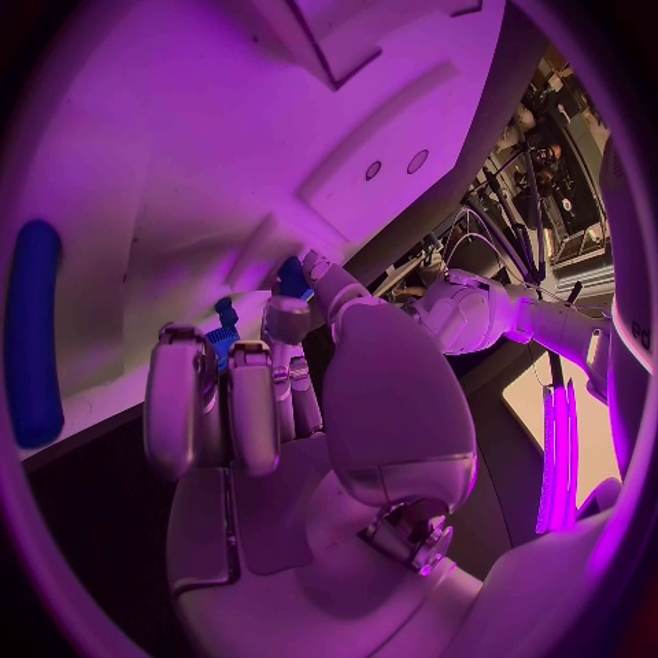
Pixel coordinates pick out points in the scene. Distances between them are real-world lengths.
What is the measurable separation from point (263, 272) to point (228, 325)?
0.041 metres

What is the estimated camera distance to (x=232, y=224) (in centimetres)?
7.8

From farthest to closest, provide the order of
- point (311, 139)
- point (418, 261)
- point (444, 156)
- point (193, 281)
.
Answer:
point (418, 261) > point (444, 156) > point (193, 281) > point (311, 139)

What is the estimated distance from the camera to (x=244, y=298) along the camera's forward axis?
145 mm

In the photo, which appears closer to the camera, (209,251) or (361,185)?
(209,251)

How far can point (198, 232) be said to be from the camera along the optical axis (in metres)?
0.067

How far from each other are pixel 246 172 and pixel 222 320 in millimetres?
88

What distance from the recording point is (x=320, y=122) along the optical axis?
6.0cm

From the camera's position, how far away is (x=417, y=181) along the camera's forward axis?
0.142 m

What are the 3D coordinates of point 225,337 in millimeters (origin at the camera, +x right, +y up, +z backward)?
(-88, -6, -153)

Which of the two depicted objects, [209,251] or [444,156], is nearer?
[209,251]

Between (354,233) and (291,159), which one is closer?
(291,159)

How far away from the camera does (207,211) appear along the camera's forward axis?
6.3 centimetres

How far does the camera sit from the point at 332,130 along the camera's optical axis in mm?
67

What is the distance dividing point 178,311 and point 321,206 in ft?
0.333

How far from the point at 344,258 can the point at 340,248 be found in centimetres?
3.6

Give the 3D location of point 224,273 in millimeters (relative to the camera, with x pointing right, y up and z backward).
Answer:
(-61, 27, -102)

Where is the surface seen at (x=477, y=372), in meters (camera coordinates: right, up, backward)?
(2.263, -0.503, -2.117)

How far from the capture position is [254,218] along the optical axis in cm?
8.5

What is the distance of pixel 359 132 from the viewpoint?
0.234 feet

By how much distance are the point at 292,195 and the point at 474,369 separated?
3181 millimetres

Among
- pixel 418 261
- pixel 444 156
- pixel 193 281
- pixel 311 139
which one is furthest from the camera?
pixel 418 261

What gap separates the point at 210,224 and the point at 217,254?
1.9 centimetres
